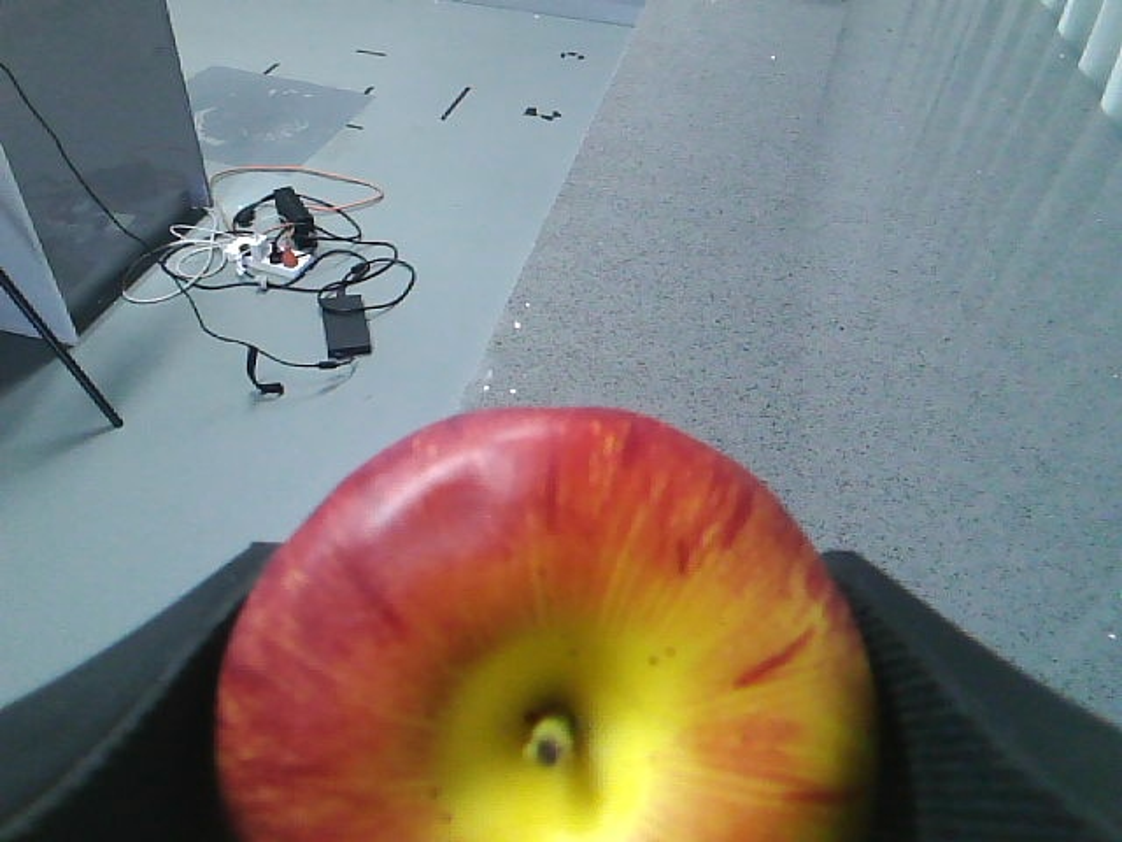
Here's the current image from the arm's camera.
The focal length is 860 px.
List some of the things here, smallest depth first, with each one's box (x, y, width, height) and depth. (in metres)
- black power adapter: [321, 295, 51, 65]; 2.081 m
- white power strip: [224, 235, 88, 46]; 2.254 m
- black power adapter: [272, 186, 45, 65]; 2.357 m

